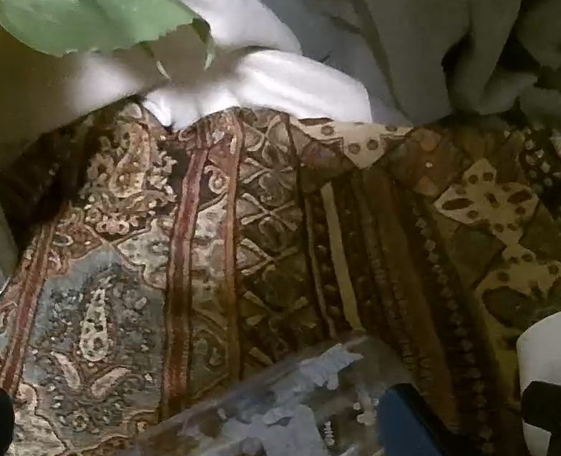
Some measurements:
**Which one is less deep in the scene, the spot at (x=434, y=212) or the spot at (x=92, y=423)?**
The spot at (x=92, y=423).

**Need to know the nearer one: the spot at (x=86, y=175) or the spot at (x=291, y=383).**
The spot at (x=291, y=383).

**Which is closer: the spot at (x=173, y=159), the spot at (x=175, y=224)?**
The spot at (x=175, y=224).

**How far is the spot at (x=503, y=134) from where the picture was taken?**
13.0 in.

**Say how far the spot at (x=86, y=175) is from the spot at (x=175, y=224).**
4.0 in.

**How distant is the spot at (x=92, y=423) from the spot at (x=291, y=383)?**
4.7 in.

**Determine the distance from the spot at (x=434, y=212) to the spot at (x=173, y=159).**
8.0 in.

